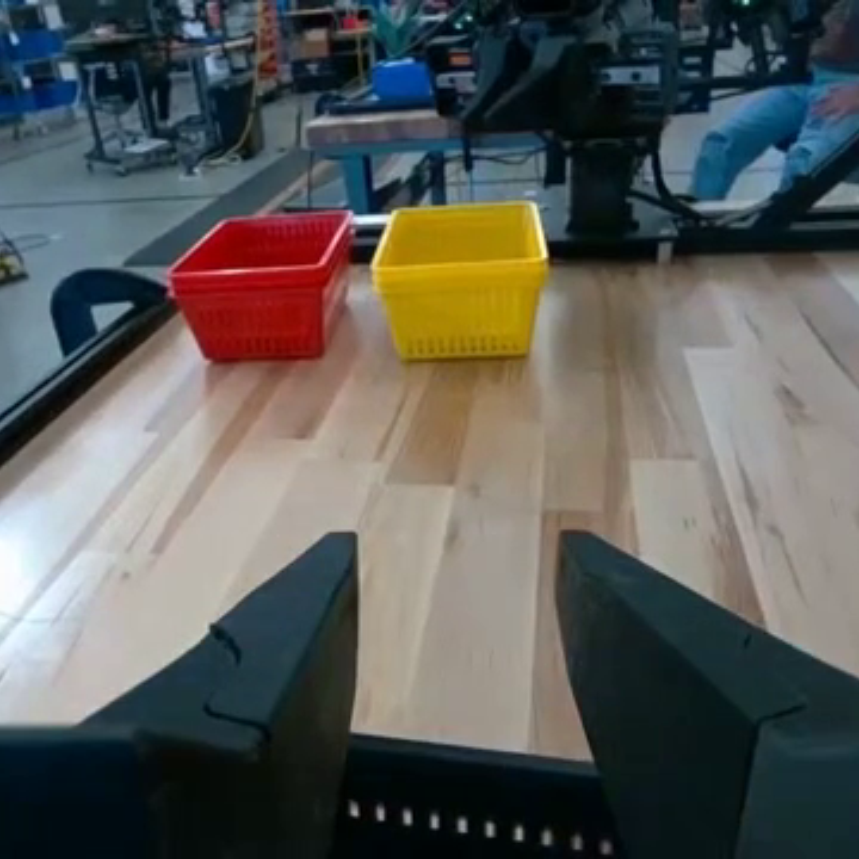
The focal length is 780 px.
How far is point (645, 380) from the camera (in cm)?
49.5
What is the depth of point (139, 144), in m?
5.089
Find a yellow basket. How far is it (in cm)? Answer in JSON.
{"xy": [478, 299], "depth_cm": 51.2}
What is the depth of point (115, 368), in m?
0.591
